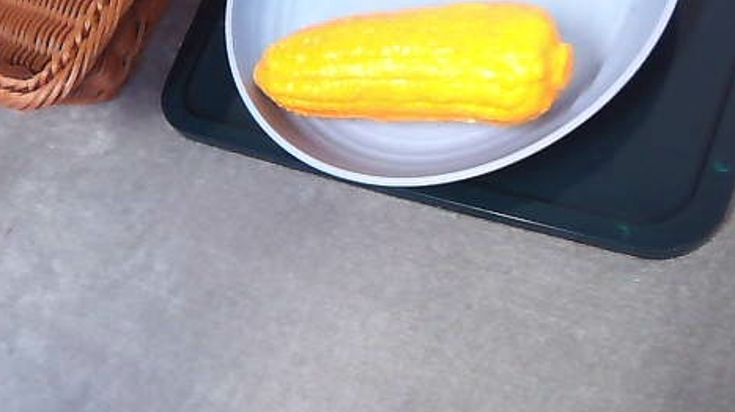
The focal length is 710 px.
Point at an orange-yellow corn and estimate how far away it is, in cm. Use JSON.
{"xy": [413, 62], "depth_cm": 28.3}
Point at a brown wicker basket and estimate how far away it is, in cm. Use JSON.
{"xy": [21, 2], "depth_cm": 43.5}
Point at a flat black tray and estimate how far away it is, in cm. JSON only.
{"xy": [664, 143], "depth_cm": 28.1}
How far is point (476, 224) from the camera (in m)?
0.304
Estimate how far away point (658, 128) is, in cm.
28.4
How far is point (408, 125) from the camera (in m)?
0.322
